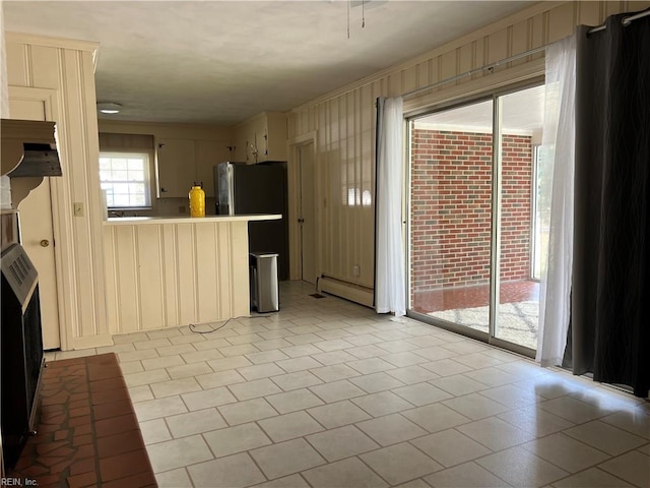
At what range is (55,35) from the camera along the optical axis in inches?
139

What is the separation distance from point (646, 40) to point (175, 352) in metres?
3.65

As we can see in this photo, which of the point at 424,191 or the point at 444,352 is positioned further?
the point at 424,191

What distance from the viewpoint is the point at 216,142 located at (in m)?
8.20

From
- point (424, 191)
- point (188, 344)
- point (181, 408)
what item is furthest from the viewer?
point (424, 191)

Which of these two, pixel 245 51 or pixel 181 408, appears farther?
pixel 245 51

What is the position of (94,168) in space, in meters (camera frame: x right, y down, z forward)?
(-1.85, -0.61, 3.86)

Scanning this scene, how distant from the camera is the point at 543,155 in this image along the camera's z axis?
3.05 m

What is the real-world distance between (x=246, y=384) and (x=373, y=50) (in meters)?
2.85

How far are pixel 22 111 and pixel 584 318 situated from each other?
4.10m

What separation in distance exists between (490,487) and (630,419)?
1.09 meters

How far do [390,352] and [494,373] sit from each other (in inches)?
31.3

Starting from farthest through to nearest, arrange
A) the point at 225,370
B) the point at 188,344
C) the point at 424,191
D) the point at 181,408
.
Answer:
the point at 424,191, the point at 188,344, the point at 225,370, the point at 181,408

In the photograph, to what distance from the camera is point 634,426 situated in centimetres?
242

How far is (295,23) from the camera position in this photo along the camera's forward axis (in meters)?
3.39

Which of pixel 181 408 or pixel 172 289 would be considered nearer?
pixel 181 408

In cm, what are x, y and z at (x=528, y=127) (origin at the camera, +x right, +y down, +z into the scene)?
(203, -116, 479)

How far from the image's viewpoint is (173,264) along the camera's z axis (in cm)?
452

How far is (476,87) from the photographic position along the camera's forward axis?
145 inches

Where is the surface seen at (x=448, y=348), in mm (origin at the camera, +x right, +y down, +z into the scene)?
(963, 812, 3744)

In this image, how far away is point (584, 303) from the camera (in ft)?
9.35

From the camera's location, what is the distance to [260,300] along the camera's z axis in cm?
498

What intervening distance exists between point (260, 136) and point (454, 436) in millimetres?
5560
